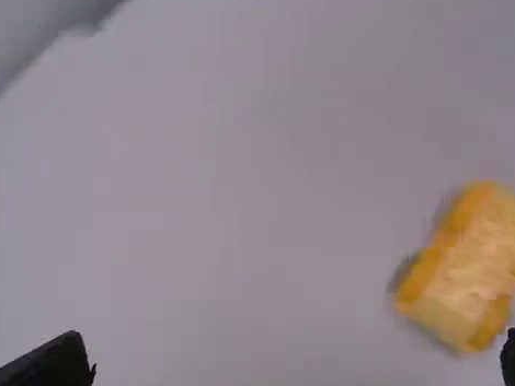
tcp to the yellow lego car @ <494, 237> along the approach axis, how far 12.9 cm
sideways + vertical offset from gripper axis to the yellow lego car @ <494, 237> right 10.8 cm, down 4.9 cm
